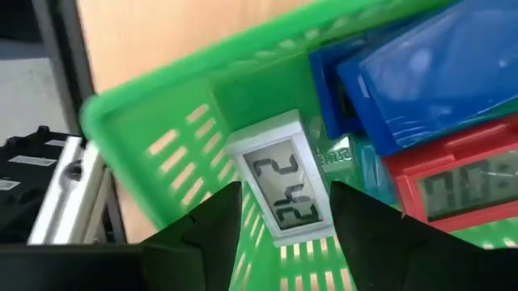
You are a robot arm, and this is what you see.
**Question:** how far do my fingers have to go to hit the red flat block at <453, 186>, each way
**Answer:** right 5.6 cm, then up 1.1 cm, then back 1.6 cm

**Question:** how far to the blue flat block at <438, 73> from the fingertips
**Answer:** 6.6 cm

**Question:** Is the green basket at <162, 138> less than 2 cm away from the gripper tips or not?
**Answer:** no

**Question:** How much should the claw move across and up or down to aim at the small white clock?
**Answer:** left 0.3 cm, then up 0.2 cm

